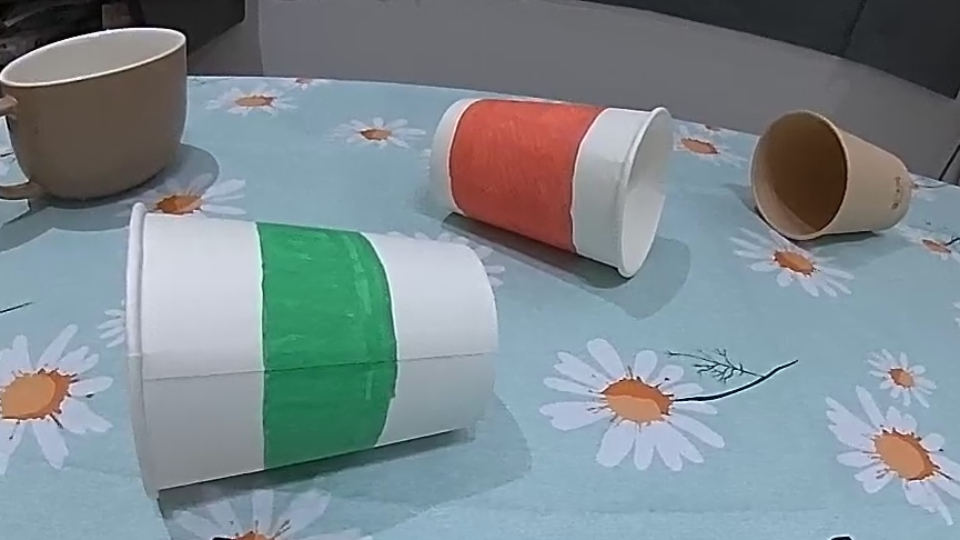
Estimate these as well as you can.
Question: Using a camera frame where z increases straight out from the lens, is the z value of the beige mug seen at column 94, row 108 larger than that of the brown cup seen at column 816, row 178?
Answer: No

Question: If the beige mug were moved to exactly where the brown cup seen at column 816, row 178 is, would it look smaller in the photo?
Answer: Yes

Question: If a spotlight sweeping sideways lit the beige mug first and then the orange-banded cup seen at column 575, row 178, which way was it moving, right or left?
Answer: Right

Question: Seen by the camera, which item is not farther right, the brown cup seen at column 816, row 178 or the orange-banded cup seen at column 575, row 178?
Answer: The orange-banded cup

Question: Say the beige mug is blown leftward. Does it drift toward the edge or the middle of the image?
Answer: The edge

